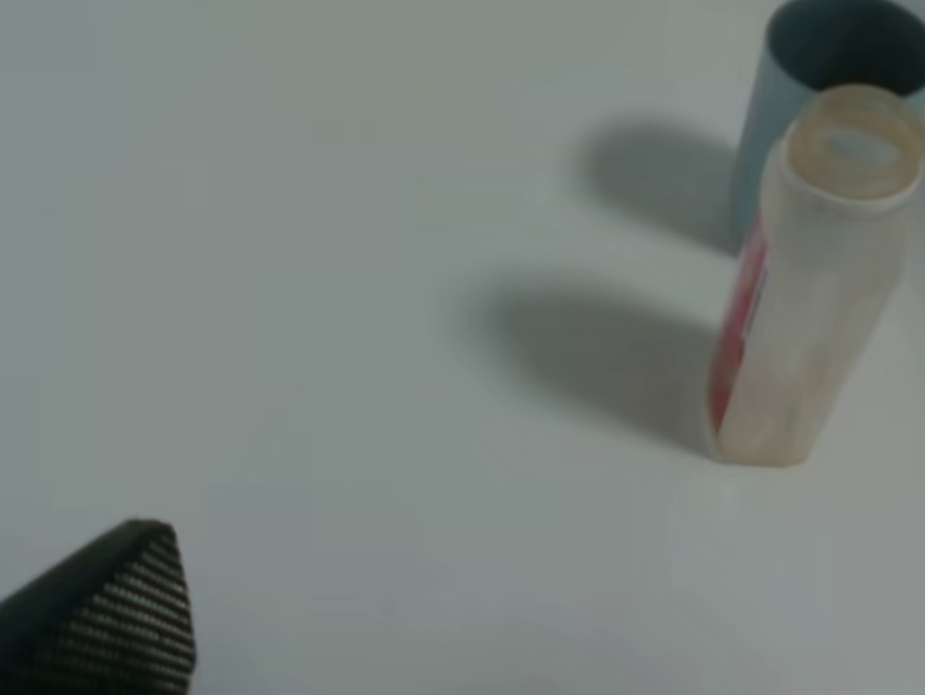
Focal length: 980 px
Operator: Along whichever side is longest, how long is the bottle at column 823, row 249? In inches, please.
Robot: It's 5.8 inches long.
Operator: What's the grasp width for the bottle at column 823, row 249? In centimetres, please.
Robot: I'd put it at 4.9 centimetres.
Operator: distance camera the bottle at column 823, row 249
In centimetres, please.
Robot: Close to 30.9 centimetres.
